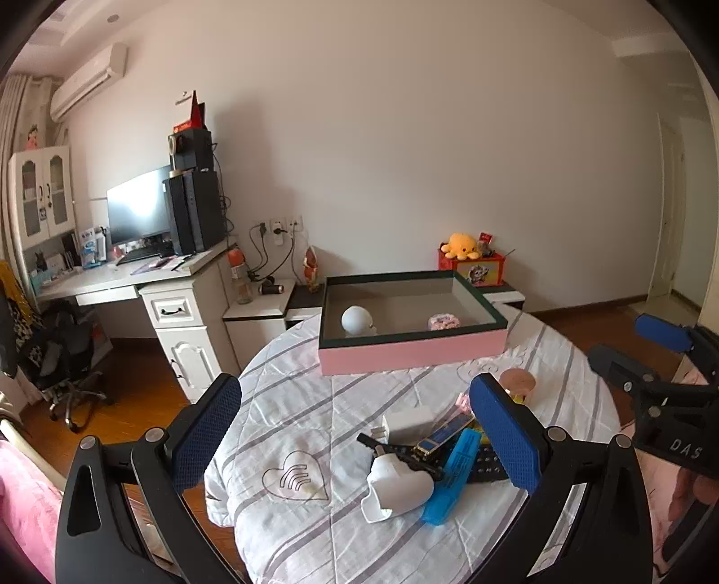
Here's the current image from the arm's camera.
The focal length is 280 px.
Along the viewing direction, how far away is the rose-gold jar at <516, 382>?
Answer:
Maybe 259 mm.
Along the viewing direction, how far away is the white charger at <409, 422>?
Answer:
Maybe 249 mm.
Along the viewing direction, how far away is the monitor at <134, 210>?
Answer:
Maybe 1115 mm.
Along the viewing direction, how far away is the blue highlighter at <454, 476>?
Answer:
Maybe 194 mm.
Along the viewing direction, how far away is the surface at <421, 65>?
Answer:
Maybe 1055 mm.
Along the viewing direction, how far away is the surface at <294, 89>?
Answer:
Maybe 1093 mm.
